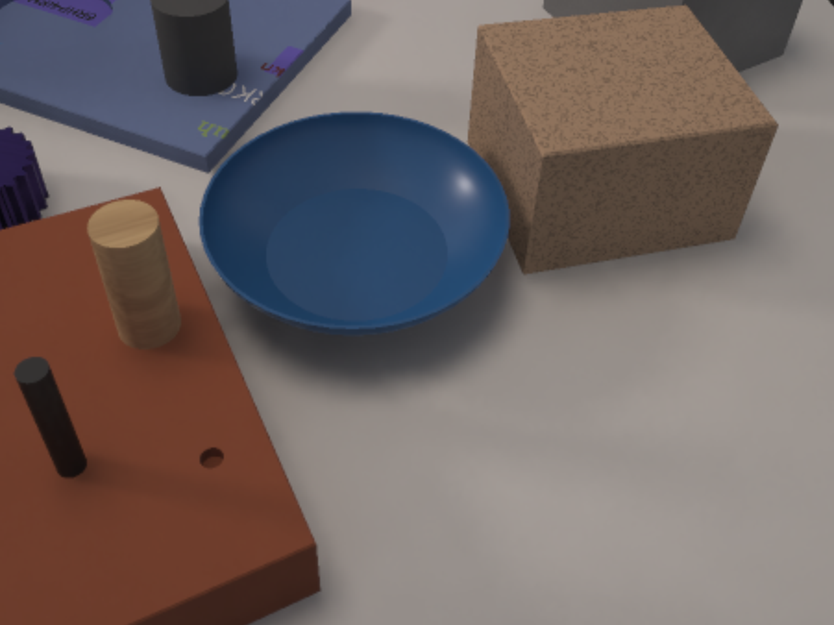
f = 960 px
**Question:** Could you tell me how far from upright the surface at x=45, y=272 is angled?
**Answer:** 90 deg.

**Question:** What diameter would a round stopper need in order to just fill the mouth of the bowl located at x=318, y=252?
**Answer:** 9.2 cm.

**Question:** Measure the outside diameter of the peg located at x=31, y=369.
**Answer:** 0.7 cm.

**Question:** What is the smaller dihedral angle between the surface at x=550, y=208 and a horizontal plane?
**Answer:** 90 deg.

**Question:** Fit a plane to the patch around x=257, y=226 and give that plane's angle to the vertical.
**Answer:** 53 deg.

